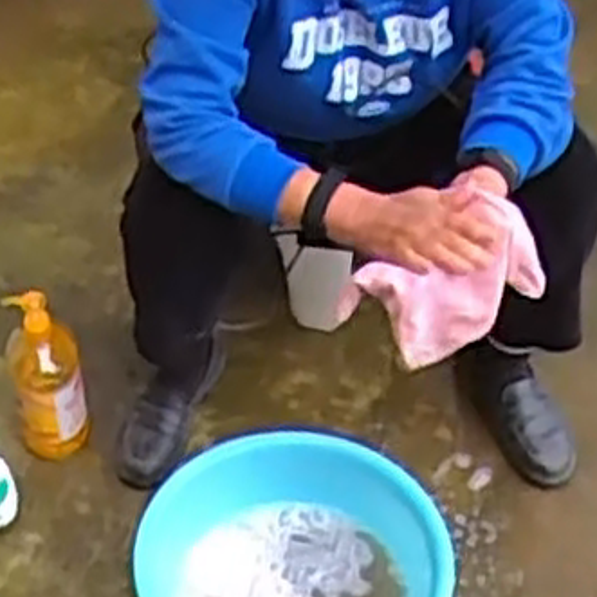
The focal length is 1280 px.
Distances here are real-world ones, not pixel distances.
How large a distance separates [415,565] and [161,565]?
325 millimetres

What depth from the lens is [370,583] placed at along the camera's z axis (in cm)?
166.8

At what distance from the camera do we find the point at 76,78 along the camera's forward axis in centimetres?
211.9

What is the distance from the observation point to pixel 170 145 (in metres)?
1.319

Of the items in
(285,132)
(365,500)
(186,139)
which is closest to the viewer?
(186,139)

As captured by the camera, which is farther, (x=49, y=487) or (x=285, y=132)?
(x=49, y=487)

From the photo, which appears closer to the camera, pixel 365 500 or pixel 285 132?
pixel 285 132

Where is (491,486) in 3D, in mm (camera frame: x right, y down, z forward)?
(264, 259, 1792)

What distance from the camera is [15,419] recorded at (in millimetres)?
1808

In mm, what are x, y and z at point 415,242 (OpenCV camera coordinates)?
(112, -54, 1249)

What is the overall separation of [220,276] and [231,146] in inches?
15.61

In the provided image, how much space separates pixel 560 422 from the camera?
5.978 ft

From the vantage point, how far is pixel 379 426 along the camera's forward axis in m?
1.872

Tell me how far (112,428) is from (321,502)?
0.313 m

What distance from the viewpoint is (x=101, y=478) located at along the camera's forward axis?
1750mm

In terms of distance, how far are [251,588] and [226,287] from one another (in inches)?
15.43

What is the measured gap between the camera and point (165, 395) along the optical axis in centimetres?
178.7

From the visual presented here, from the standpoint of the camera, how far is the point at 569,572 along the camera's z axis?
1686 millimetres

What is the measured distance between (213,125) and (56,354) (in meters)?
0.494

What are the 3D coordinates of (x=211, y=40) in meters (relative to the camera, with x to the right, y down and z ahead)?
(-0.087, -0.258, 1.283)

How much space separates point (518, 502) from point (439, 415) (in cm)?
17.9

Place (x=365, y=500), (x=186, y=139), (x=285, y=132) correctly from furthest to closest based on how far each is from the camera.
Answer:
(x=365, y=500)
(x=285, y=132)
(x=186, y=139)
